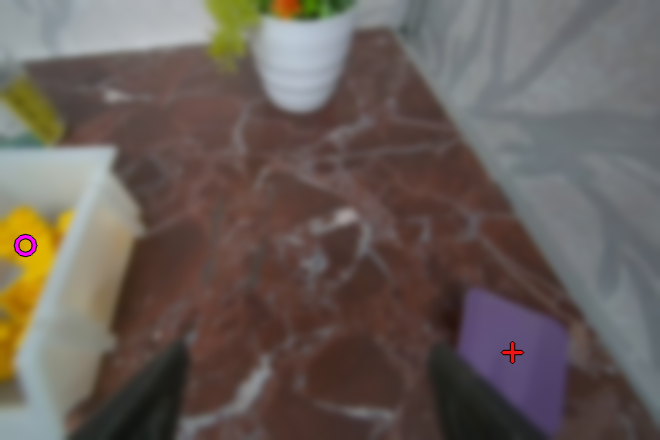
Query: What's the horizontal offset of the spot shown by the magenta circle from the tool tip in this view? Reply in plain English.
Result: For the spot shown by the magenta circle: 21.3 centimetres to the left.
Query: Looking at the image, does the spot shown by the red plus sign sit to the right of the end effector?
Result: yes
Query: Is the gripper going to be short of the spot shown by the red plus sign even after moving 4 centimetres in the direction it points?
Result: yes
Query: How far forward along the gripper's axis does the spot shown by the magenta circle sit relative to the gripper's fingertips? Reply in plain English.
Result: 11.6 centimetres more.
